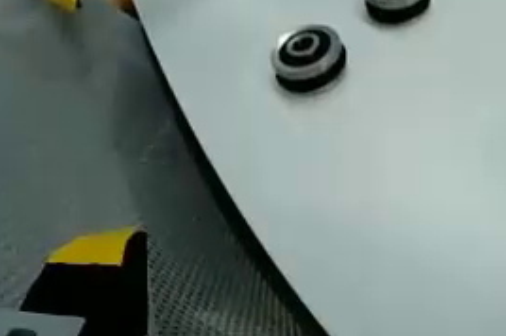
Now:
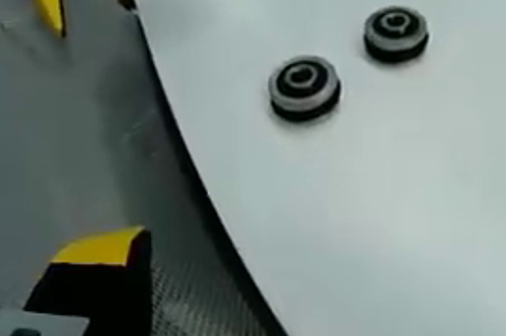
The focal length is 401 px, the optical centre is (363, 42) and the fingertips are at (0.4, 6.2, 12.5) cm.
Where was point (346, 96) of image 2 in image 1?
[351, 62]
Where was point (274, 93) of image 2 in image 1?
[277, 64]
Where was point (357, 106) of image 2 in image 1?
[363, 71]
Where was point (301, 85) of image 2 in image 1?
[303, 53]
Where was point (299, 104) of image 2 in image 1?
[303, 72]
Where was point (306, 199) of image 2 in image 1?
[319, 170]
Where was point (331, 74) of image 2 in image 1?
[334, 40]
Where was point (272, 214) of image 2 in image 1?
[283, 189]
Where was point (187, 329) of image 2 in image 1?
[221, 333]
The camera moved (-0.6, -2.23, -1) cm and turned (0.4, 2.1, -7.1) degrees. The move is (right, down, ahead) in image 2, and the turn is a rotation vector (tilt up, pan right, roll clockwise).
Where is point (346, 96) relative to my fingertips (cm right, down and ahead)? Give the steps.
In image 1: (351, 62)
Lens distortion: small
With the camera's turn undone = (351, 62) rotated by (-0.4, -2.1, 7.1) degrees = (334, 62)
Parallax in y = 62 - 96 = -34 px
Pixels from centre = 62 - 42 = 20 px
Depth = (focal length × move down - pixels from centre × move ahead) / parallax = (401 × (-2.23) - 20 × (-1)) / (-34) = (-894.23 - (-20)) / (-34) = -874.23 / (-34) = 25.7 cm
Right of the camera = (x - centre x) × depth / focal length = (346 - 363) × 25.7 / 401 = -1.1 cm
Down from the camera = (y - centre y) × depth / focal length = (96 - 42) × 25.7 / 401 = 3.5 cm
Offset = (right, down, depth) - fingertips = (-1.1, 3.5, 25.7) - (0.4, 6.2, 12.5) = (-1.5, -2.7, 13.2) cm
Between the fingers? no
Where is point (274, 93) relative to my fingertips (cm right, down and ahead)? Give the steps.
In image 1: (277, 64)
Lens distortion: small
With the camera's turn undone = (277, 64) rotated by (-0.4, -2.1, 7.1) degrees = (259, 55)
Parallax in y = 55 - 93 = -38 px
Pixels from centre = 55 - 42 = 13 px
Depth = (focal length × move down - pixels from centre × move ahead) / parallax = (401 × (-2.23) - 13 × (-1)) / (-38) = (-894.23 - (-13)) / (-38) = -881.23 / (-38) = 23.2 cm
Right of the camera ≈ -5.3 cm
Down from the camera ≈ 3.0 cm
Offset = (right, down, depth) - fingertips = (-5.3, 3.0, 23.2) - (0.4, 6.2, 12.5) = (-5.7, -3.2, 10.7) cm
Between the fingers? no
